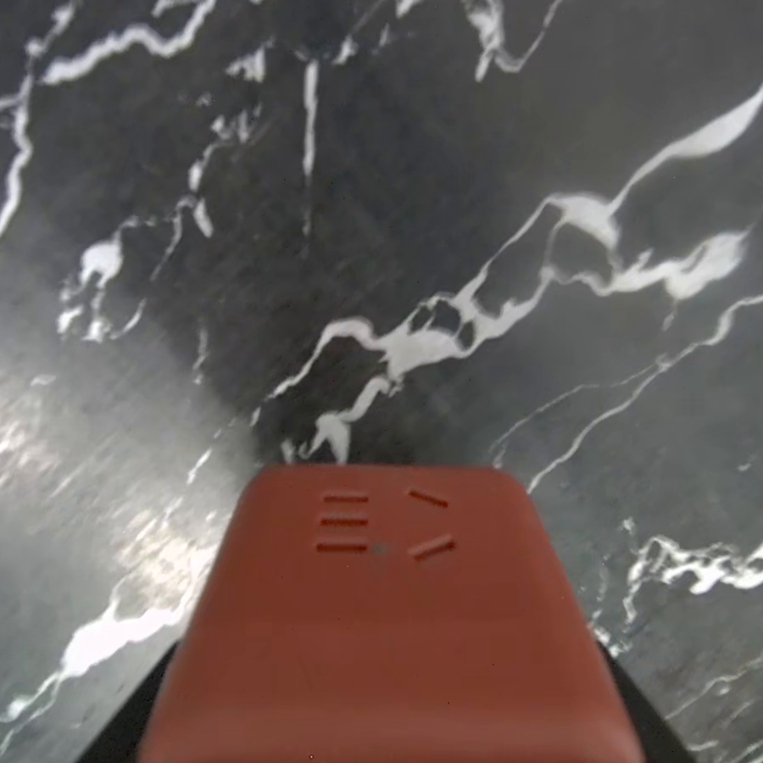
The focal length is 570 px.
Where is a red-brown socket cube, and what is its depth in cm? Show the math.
Location: (387, 643)
Edges: (174, 666), (607, 666)
Size in the image = 607 - 174 = 433 px
Actual size ≈ 5.0 cm
Depth = focal length · actual size / size in the image = 570 · 5.0 / 433 = 6.6 cm
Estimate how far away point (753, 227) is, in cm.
13.1
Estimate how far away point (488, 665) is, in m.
0.06
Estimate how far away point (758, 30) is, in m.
0.11
